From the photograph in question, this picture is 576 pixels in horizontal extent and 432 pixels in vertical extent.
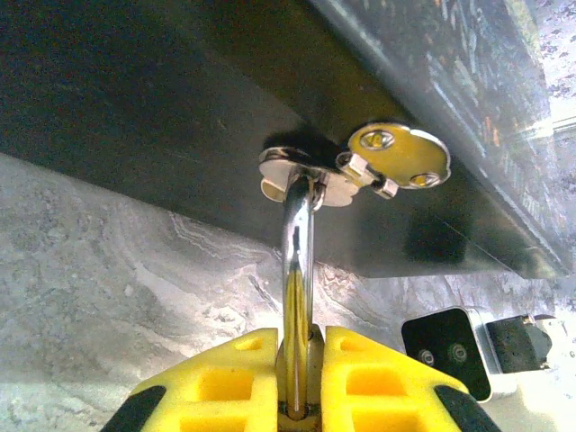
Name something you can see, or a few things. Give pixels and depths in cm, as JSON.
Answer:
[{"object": "silver shackle", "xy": [297, 261], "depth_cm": 6.3}, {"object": "dark box", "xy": [136, 100], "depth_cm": 5.7}]

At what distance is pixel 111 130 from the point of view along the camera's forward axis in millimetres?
67

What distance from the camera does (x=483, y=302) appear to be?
31.8cm

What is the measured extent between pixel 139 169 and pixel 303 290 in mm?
51

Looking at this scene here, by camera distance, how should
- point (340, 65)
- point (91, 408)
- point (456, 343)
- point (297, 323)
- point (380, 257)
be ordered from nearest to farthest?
1. point (340, 65)
2. point (297, 323)
3. point (91, 408)
4. point (380, 257)
5. point (456, 343)

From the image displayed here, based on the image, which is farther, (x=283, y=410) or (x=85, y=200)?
(x=85, y=200)

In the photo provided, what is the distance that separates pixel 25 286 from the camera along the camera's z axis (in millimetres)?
85

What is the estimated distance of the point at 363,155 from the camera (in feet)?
0.20

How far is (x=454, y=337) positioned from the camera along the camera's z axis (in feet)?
0.54

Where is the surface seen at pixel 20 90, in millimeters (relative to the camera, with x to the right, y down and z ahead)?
(-45, -21, 58)

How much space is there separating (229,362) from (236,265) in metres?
0.06

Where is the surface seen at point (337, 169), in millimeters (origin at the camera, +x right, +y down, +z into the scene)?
(9, -9, 67)

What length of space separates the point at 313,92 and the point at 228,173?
0.121 feet

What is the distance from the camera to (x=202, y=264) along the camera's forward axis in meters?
0.12

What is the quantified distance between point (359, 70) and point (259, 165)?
2.9cm

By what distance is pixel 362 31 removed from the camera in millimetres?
41

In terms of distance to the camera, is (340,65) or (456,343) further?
(456,343)

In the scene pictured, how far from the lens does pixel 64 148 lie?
0.254ft
